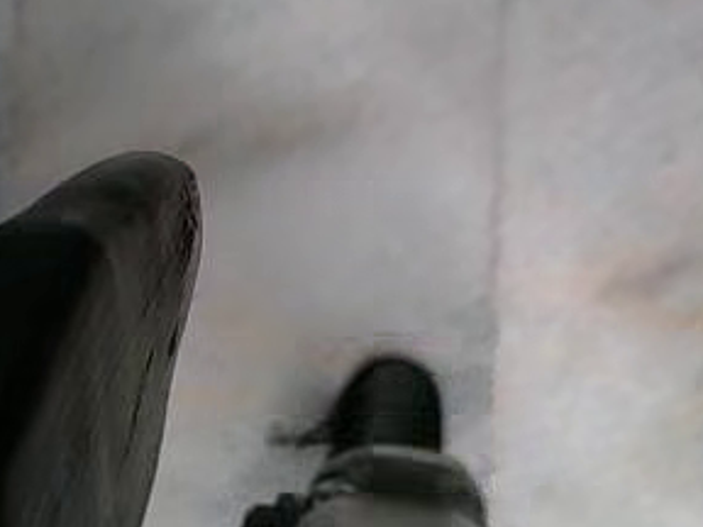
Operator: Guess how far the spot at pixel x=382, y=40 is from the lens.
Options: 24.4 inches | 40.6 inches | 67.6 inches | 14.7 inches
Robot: 24.4 inches
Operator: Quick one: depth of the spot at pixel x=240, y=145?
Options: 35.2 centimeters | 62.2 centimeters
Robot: 62.2 centimeters
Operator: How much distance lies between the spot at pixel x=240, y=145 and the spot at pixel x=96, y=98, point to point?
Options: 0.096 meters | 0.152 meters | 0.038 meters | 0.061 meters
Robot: 0.096 meters
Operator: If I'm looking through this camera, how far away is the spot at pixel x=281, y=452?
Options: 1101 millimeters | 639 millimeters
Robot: 639 millimeters
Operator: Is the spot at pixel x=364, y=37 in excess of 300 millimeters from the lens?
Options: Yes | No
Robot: Yes
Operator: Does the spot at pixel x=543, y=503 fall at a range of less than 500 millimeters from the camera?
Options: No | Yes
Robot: No
